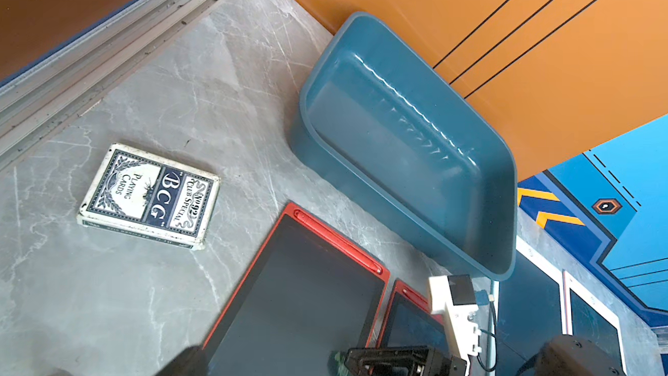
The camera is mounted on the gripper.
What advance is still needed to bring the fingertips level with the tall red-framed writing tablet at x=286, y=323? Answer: Approximately 0.166 m.
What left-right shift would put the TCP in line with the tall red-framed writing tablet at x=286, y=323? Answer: Left 0.083 m.
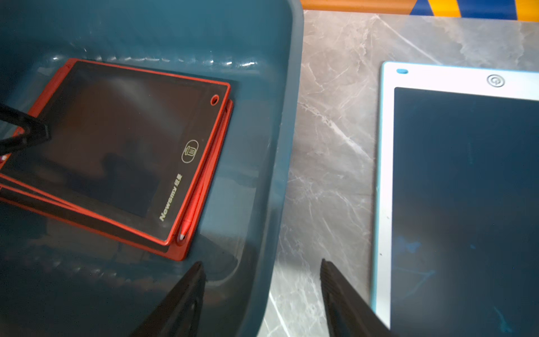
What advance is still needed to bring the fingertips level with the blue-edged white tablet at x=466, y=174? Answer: Approximately 0.071 m.
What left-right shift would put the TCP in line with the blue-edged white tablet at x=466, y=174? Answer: Right 0.162 m.
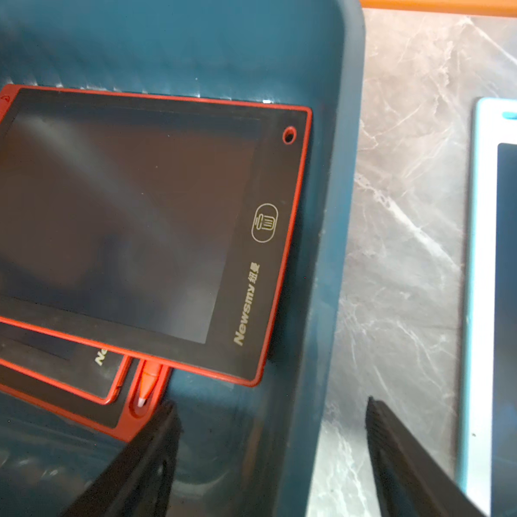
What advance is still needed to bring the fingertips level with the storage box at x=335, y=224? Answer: Approximately 0.023 m.
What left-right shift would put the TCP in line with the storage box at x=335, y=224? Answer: Right 0.018 m.
